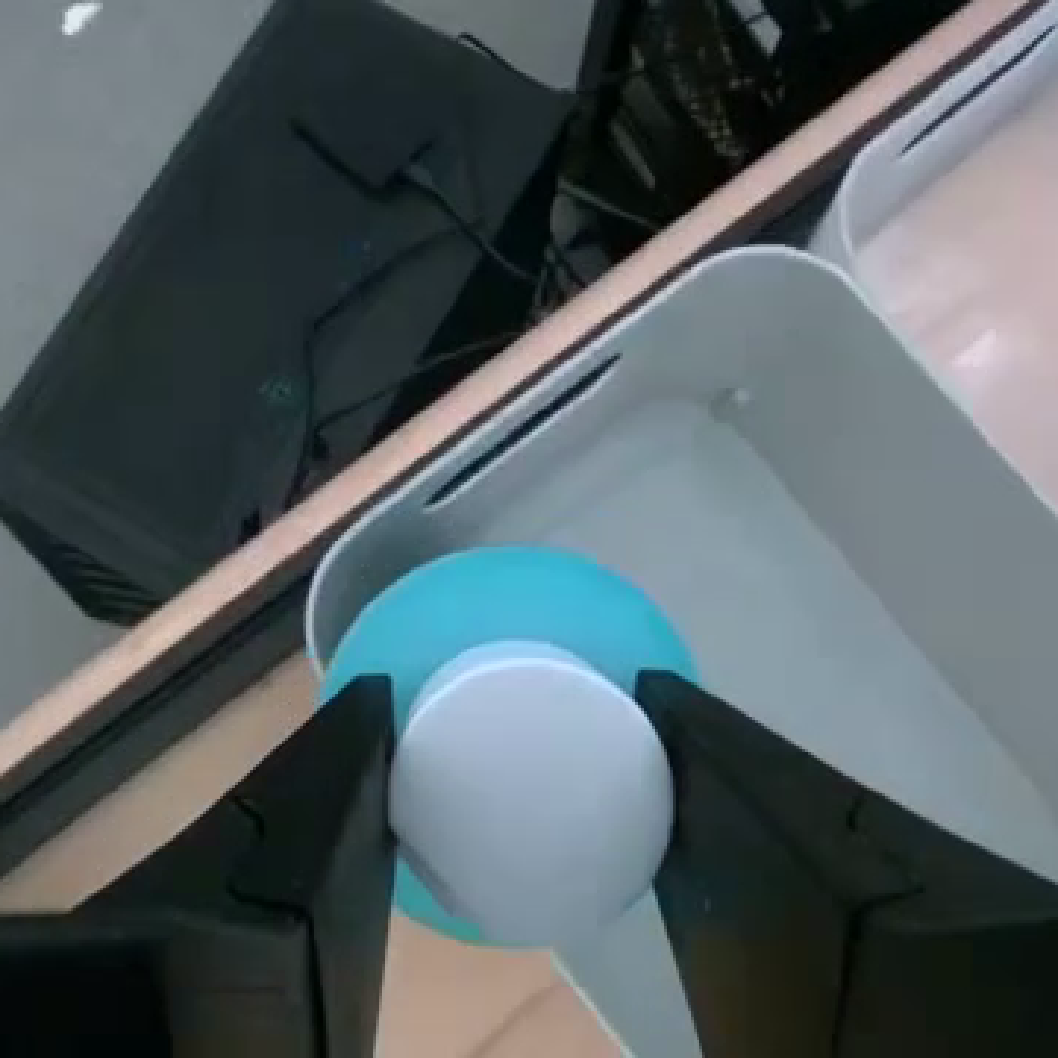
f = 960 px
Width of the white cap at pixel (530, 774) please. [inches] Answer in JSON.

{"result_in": 1.1}

